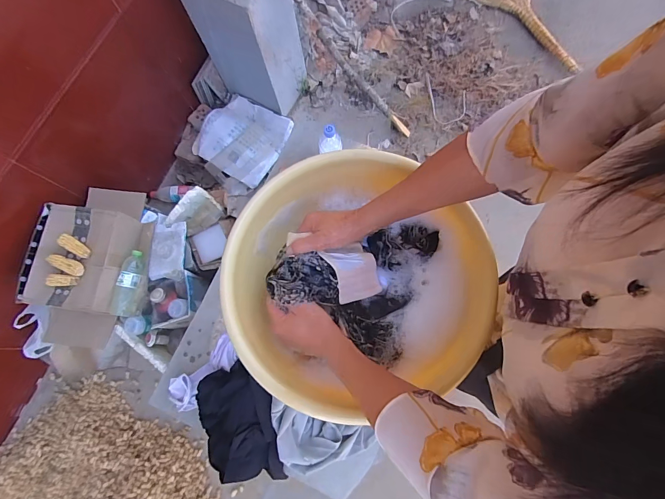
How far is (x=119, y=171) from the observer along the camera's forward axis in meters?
1.551

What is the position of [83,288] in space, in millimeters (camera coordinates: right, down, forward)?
(-768, 122, 1068)

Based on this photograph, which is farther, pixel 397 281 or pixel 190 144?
pixel 190 144

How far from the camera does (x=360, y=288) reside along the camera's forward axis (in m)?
0.509

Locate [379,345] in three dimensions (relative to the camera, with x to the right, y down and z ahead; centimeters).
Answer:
(6.8, 13.8, 50.1)

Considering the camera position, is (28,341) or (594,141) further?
(28,341)

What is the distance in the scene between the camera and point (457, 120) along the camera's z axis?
1.614 metres

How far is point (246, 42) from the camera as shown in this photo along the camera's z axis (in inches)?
51.12

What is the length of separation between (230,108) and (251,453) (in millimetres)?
1364

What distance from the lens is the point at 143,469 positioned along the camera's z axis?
1212mm

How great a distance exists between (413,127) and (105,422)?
5.722 ft

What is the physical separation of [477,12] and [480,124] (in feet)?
6.141

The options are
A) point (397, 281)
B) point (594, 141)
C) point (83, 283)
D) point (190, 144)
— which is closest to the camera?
point (594, 141)

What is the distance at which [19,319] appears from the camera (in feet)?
3.841

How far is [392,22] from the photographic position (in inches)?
70.31

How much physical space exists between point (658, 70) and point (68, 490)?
1.852 meters

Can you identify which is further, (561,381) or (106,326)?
(106,326)

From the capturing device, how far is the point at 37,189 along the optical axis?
120.9 cm

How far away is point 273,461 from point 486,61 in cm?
188.5

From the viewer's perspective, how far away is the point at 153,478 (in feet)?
3.934

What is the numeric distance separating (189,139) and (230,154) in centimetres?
21.1

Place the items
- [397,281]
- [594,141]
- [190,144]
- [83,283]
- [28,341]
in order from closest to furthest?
1. [594,141]
2. [397,281]
3. [83,283]
4. [28,341]
5. [190,144]

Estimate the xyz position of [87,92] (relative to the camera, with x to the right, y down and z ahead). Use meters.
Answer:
(-0.956, -0.610, 1.350)
